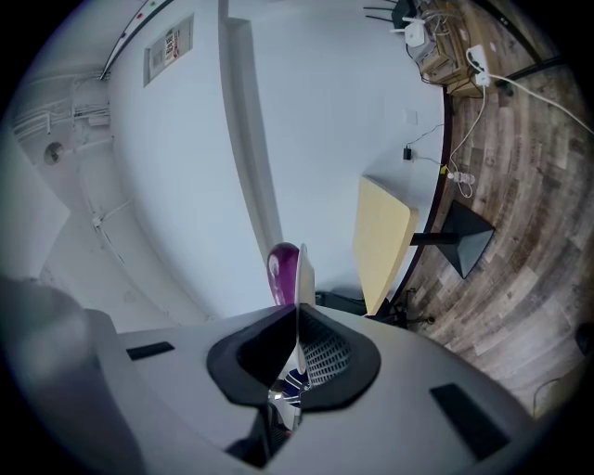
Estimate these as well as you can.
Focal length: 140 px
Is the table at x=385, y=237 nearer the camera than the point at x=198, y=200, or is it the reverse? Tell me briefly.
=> The table at x=385, y=237 sits closer.
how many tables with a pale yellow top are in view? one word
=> One
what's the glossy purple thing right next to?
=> It's right next to a thin white piece at the tips of the gripper.
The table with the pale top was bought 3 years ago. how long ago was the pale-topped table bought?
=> It was bought 3 years ago.
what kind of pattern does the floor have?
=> The floor has a wood-plank pattern in mixed brown and grey tones.
